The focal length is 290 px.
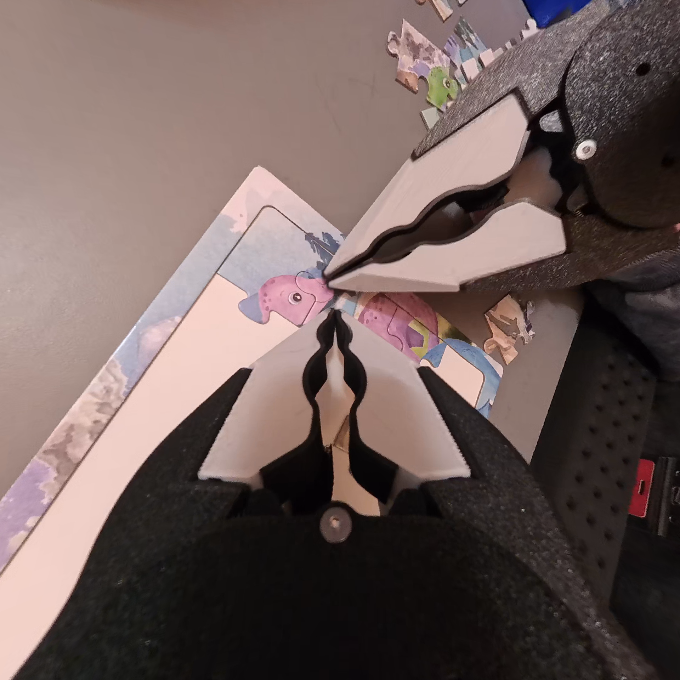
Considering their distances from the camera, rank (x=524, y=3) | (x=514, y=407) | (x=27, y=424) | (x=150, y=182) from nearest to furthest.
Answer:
1. (x=27, y=424)
2. (x=150, y=182)
3. (x=514, y=407)
4. (x=524, y=3)

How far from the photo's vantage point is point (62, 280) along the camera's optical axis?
0.11 m

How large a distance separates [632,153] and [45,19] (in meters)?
0.22

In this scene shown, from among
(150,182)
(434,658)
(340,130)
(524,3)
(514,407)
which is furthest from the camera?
(524,3)

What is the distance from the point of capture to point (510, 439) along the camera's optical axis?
221 millimetres

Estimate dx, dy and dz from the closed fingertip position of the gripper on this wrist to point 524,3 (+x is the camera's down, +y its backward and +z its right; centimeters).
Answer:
(-30.1, -11.5, 17.3)

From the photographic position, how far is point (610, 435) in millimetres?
242

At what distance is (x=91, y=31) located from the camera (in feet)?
0.39

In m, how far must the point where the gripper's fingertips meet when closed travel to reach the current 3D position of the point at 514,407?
0.17

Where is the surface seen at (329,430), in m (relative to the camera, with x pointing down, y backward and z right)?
(0.049, -0.153, -0.006)

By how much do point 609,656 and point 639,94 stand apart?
149 millimetres

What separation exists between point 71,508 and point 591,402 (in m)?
0.34

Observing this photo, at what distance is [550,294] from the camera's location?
25.8 cm

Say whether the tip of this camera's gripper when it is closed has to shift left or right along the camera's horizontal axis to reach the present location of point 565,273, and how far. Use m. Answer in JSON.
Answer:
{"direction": "right", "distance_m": 0.089}

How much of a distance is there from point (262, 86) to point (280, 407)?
0.17 m

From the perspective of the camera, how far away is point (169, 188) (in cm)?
12.7

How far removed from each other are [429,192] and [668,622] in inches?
13.17

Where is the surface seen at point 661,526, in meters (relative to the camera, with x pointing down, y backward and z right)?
(0.151, -0.232, 0.261)

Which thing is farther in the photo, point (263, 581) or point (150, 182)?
point (150, 182)

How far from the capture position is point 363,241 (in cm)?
13.1

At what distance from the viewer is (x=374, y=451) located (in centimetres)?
6.9

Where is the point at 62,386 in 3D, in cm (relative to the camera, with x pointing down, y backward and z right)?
(1.7, -10.6, -10.3)

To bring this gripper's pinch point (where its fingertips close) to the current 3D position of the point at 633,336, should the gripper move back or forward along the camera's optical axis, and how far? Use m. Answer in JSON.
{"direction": "forward", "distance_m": 0.122}

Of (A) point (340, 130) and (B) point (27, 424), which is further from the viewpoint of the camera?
(A) point (340, 130)

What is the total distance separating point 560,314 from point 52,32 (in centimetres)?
36.4

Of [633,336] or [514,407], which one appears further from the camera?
[633,336]

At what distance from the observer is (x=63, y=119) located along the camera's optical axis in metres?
0.11
